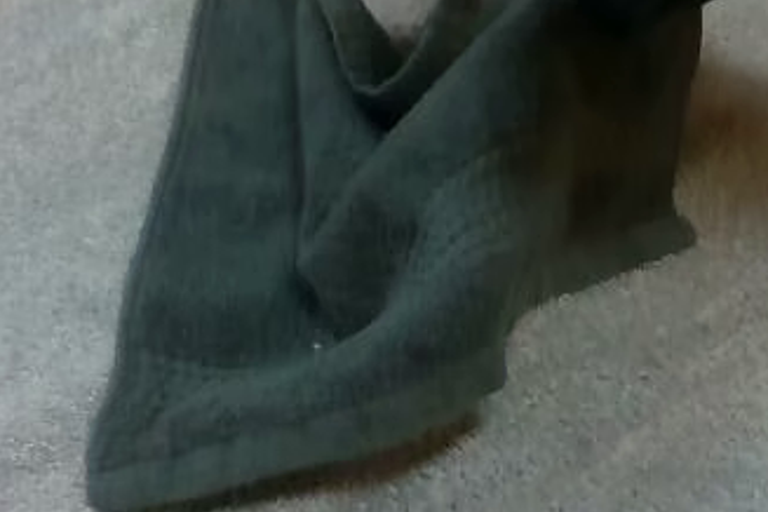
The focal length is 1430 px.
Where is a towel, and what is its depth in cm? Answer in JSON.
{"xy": [369, 198], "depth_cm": 47.3}
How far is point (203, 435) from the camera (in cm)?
44.9
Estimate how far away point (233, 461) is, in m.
0.445
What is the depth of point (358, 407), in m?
0.454
